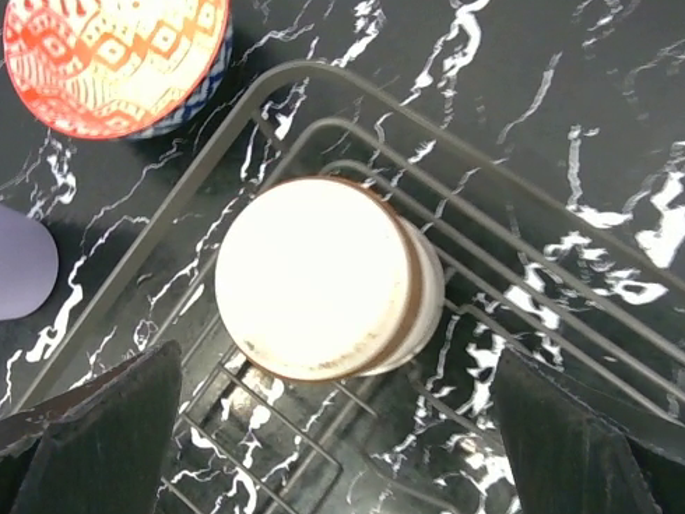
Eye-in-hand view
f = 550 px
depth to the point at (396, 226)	17.1 centimetres.
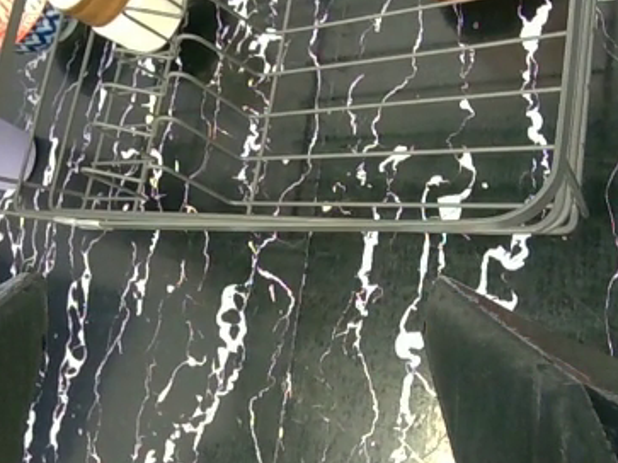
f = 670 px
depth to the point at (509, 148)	36.5 centimetres.
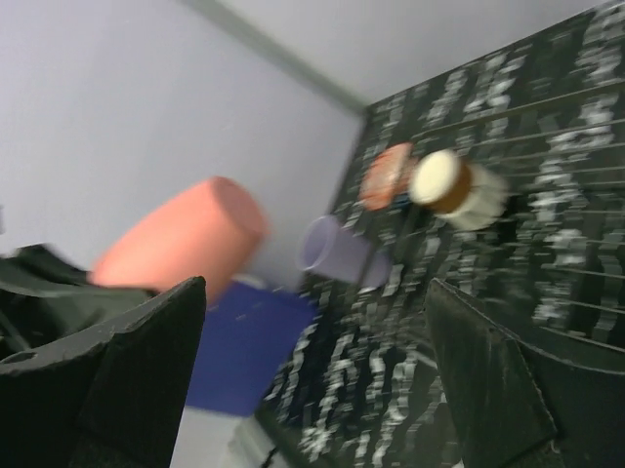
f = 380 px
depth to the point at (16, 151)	61.6 centimetres.
